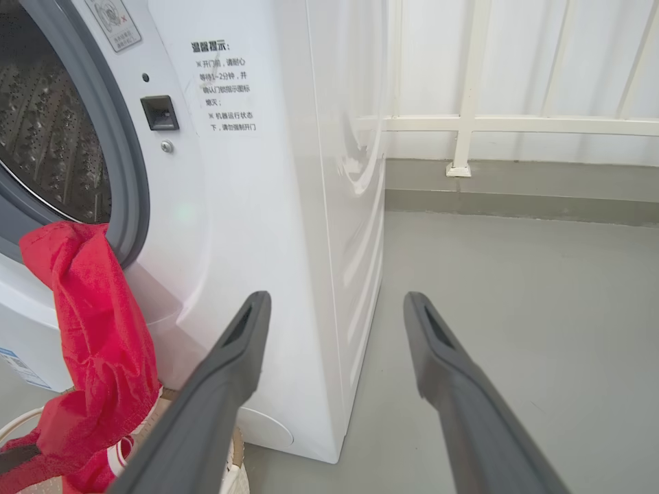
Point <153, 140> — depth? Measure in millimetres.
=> 263
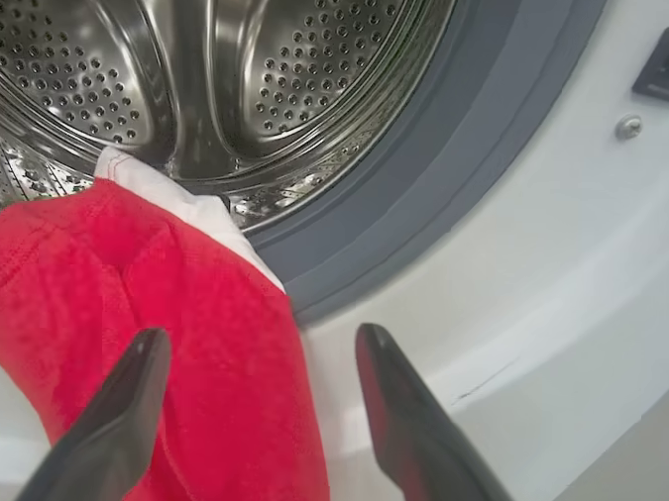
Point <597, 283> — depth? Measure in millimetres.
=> 218
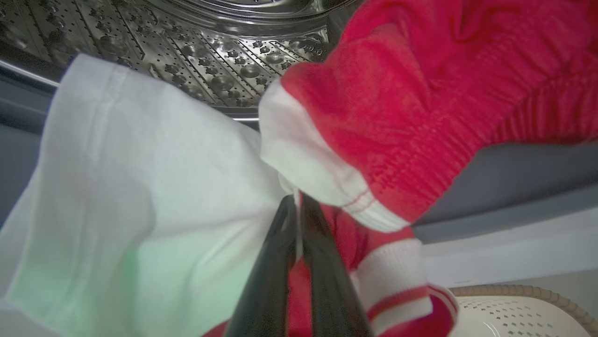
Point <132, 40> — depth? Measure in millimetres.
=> 257
